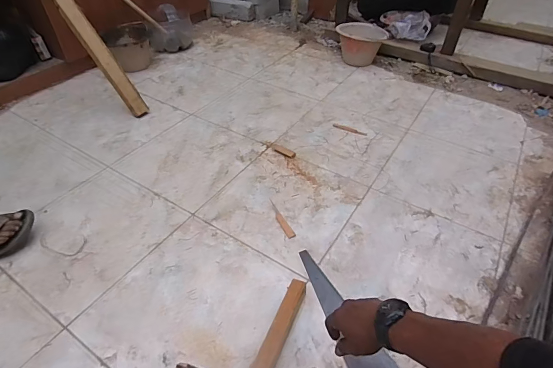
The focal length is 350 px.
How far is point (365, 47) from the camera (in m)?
1.729
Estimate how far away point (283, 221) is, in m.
1.010
